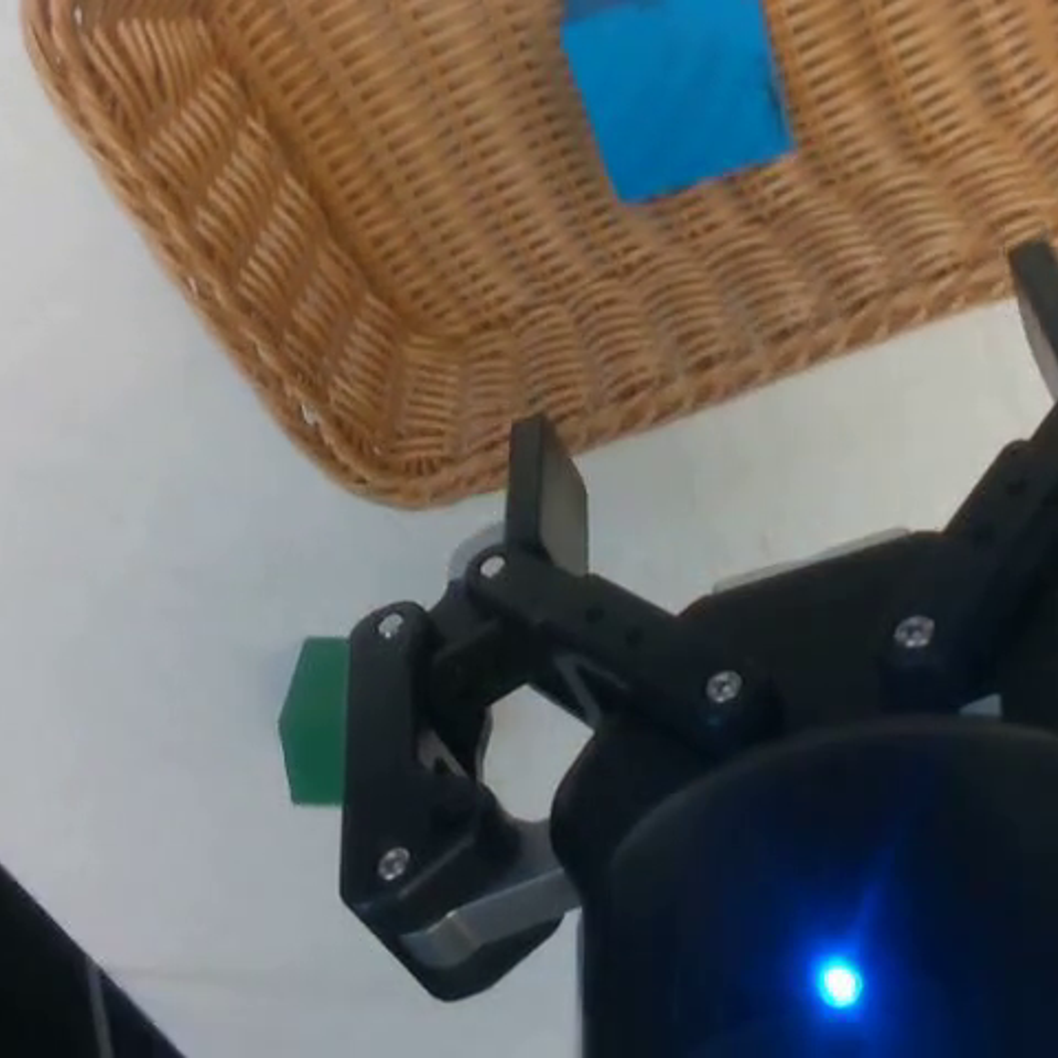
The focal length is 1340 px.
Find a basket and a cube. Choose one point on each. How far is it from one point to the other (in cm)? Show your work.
Basket: pixel (309, 265), depth ≈ 42.2 cm
Cube: pixel (675, 95), depth ≈ 34.9 cm
Gap across the image ≈ 11.5 cm
Depth gap = 42.2 − 34.9 = 7.3 cm
Distance = √(gap across the image² + depth gap²) = √(11.5² + 7.3²) = 13.6 cm
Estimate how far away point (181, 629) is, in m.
0.556
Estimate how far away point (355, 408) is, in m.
0.431
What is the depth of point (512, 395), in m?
0.434
